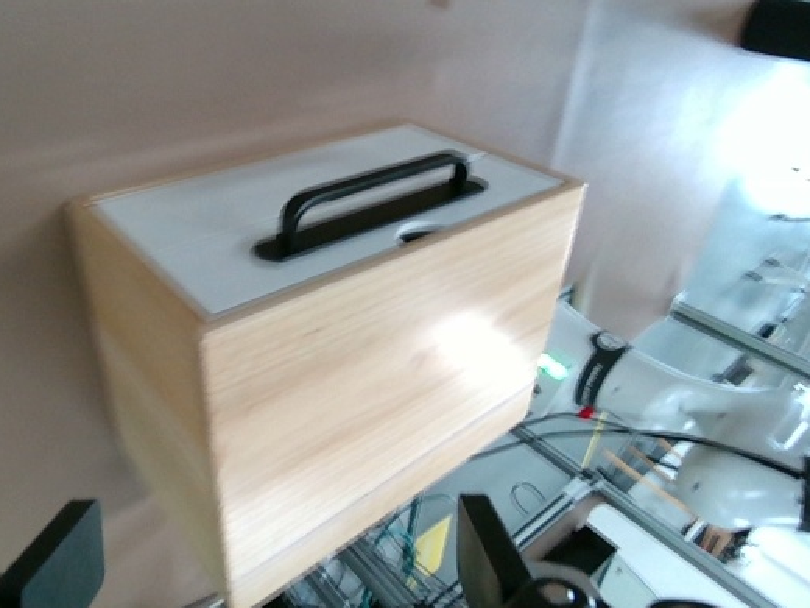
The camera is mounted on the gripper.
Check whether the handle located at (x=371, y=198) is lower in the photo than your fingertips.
No.
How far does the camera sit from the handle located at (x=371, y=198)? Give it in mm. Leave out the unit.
434
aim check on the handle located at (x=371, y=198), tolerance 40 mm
No.
